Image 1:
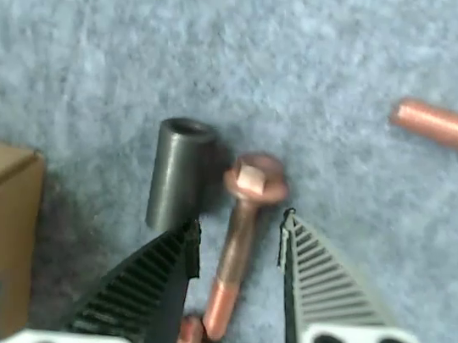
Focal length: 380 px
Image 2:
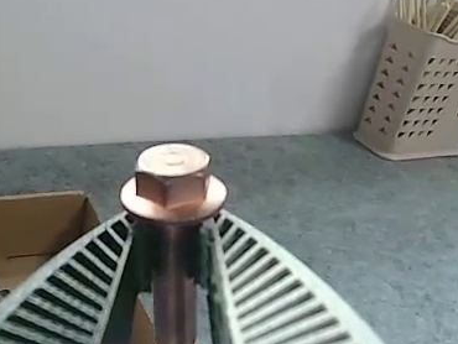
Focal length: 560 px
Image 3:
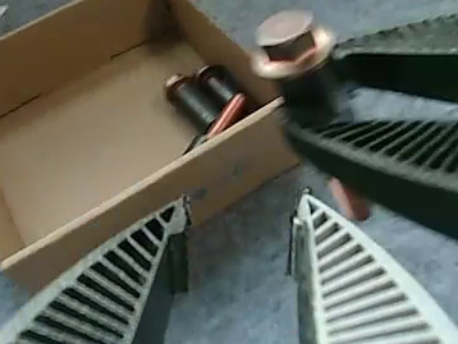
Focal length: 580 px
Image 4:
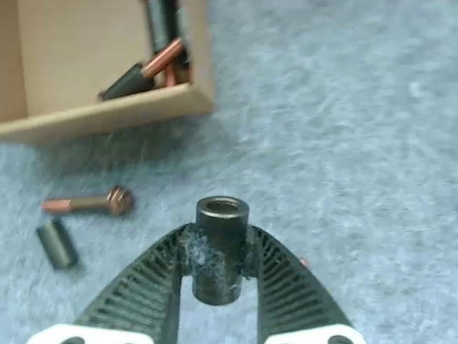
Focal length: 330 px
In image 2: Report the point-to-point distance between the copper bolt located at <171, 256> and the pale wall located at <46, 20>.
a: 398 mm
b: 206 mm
a: 398 mm

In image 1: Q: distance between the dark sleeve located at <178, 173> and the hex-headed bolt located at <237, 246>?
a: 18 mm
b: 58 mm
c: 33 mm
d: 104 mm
c: 33 mm

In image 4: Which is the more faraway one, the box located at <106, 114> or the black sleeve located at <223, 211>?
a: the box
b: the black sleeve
a: the box

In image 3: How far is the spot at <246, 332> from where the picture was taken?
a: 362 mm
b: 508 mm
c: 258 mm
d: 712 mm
c: 258 mm

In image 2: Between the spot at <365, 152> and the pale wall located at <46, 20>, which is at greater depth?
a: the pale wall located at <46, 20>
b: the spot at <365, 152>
b: the spot at <365, 152>

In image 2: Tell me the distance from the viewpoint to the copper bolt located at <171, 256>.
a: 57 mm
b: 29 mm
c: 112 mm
c: 112 mm

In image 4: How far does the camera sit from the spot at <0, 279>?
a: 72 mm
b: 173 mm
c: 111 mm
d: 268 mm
d: 268 mm

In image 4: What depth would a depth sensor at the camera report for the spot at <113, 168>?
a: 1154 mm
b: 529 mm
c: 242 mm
c: 242 mm

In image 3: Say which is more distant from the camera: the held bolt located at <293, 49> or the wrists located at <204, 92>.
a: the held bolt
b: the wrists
b: the wrists

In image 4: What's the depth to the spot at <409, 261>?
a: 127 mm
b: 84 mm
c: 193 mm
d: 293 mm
c: 193 mm

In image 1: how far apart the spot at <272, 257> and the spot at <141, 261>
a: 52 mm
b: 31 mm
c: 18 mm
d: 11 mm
a: 52 mm

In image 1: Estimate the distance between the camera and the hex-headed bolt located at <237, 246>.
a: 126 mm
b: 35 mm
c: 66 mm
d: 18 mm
a: 126 mm

